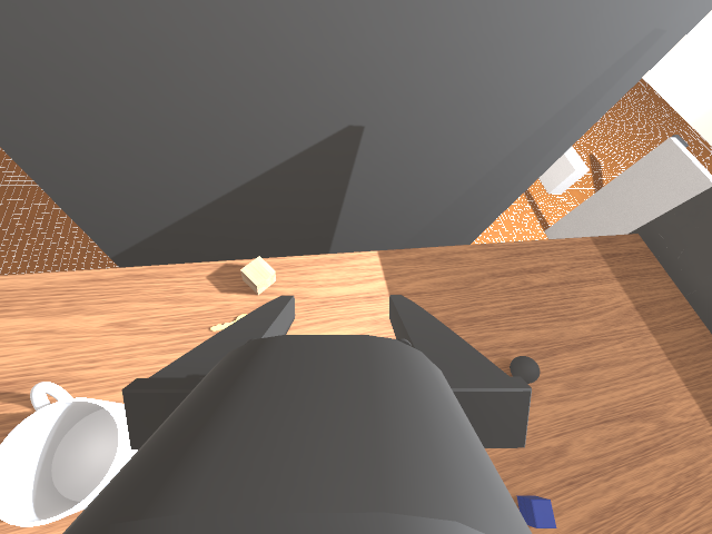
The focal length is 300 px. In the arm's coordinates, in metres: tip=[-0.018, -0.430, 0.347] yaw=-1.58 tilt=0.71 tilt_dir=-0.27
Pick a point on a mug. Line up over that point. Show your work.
Mug: pixel (60, 456)
Spot straight below the gripper: (304, 379)
Error right in the image: about -0.241 m
Error up in the image: about -0.081 m
Image right, in the arm's axes = (cos(yaw), sin(yaw)) = (cos(-1.58), sin(-1.58)) = (-0.009, -1.000)
Image up, in the arm's axes = (-sin(yaw), cos(yaw)) = (1.000, -0.009)
Move = error right * image right + error up * image up = -0.241 * (-0.009, -1.000) + (-0.081) * (1.000, -0.009) = (-0.079, 0.242) m
Target = tip + move = (-0.018, -0.430) + (-0.079, 0.242) = (-0.097, -0.188) m
Length of the move = sqrt((-0.079)^2 + 0.242^2) = 0.255 m
Lined up before moving (within 0.02 m)? 0.255 >= 0.02, so no
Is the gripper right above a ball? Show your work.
Ball: pixel (525, 368)
Spot straight below the gripper: (304, 379)
Error right in the image: about 0.314 m
Error up in the image: about 0.018 m
Image right, in the arm's axes = (cos(yaw), sin(yaw)) = (cos(-1.58), sin(-1.58)) = (-0.009, -1.000)
Image up, in the arm's axes = (-sin(yaw), cos(yaw)) = (1.000, -0.009)
Move = error right * image right + error up * image up = 0.314 * (-0.009, -1.000) + 0.018 * (1.000, -0.009) = (0.015, -0.314) m
Target = tip + move = (-0.018, -0.430) + (0.015, -0.314) = (-0.003, -0.744) m
Length of the move = sqrt(0.015^2 + (-0.314)^2) = 0.314 m
Lined up (within 0.02 m)? 0.314 >= 0.02, so no
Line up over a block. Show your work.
Block: pixel (258, 275)
Spot straight below the gripper: (304, 379)
Error right in the image: about -0.076 m
Error up in the image: about 0.129 m
Image right, in the arm's axes = (cos(yaw), sin(yaw)) = (cos(-1.58), sin(-1.58)) = (-0.009, -1.000)
Image up, in the arm's axes = (-sin(yaw), cos(yaw)) = (1.000, -0.009)
Move = error right * image right + error up * image up = -0.076 * (-0.009, -1.000) + 0.129 * (1.000, -0.009) = (0.130, 0.075) m
Target = tip + move = (-0.018, -0.430) + (0.130, 0.075) = (0.112, -0.355) m
Length of the move = sqrt(0.130^2 + 0.075^2) = 0.150 m
Lined up before moving (within 0.02 m)? 0.150 >= 0.02, so no
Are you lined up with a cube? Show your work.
Cube: pixel (536, 511)
Spot straight below the gripper: (304, 379)
Error right in the image: about 0.284 m
Error up in the image: about -0.145 m
Image right, in the arm's axes = (cos(yaw), sin(yaw)) = (cos(-1.58), sin(-1.58)) = (-0.009, -1.000)
Image up, in the arm's axes = (-sin(yaw), cos(yaw)) = (1.000, -0.009)
Move = error right * image right + error up * image up = 0.284 * (-0.009, -1.000) + (-0.145) * (1.000, -0.009) = (-0.148, -0.283) m
Target = tip + move = (-0.018, -0.430) + (-0.148, -0.283) = (-0.166, -0.713) m
Length of the move = sqrt((-0.148)^2 + (-0.283)^2) = 0.319 m
Lined up (within 0.02 m)? 0.319 >= 0.02, so no
